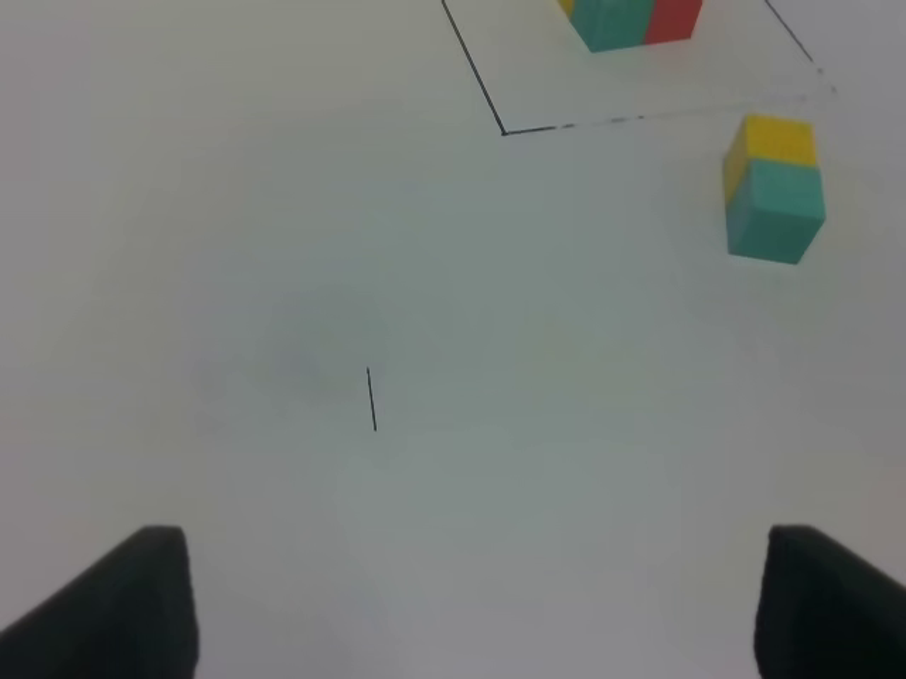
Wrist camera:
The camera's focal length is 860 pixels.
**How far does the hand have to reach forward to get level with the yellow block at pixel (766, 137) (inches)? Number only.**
15.7

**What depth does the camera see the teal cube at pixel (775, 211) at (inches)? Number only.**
18.2

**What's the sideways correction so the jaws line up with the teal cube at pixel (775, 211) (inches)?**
right: 6.6

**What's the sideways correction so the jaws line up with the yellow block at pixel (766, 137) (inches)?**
right: 6.8

